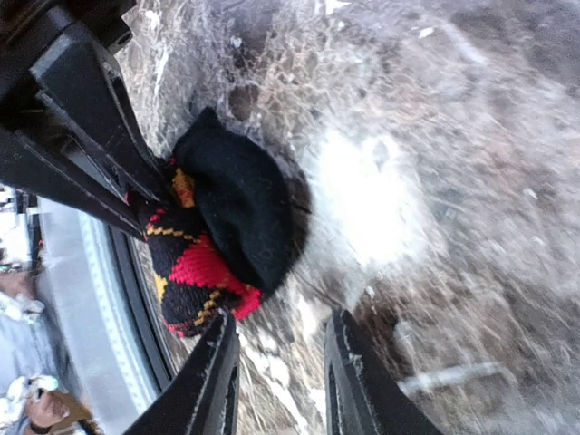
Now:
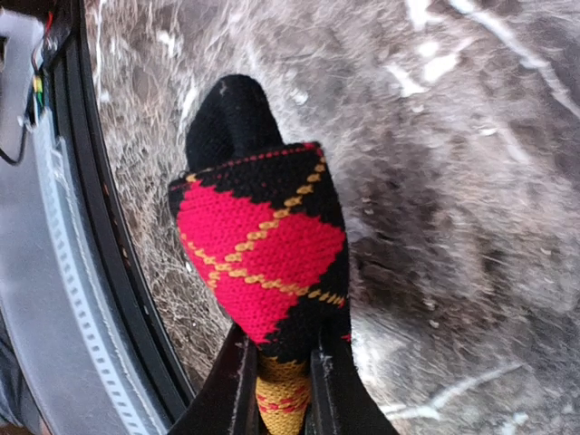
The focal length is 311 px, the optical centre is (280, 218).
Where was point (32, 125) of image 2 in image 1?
hidden
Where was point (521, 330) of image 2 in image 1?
[500, 315]
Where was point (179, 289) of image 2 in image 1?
hidden
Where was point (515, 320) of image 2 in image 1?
[489, 298]
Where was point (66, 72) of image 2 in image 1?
hidden
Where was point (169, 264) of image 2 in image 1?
hidden
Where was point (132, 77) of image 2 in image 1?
[129, 52]
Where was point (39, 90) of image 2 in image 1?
hidden
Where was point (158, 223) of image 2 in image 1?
hidden
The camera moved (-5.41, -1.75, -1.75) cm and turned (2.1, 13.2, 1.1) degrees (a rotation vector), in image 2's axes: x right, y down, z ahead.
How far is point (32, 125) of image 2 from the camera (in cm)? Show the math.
Match in image 1: hidden, so can't triangulate
Depth ≈ 26.5 cm
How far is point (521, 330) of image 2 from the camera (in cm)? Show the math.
Match in image 1: (500, 315)
Lens distortion: too large to triangulate
Depth ≈ 9.2 cm
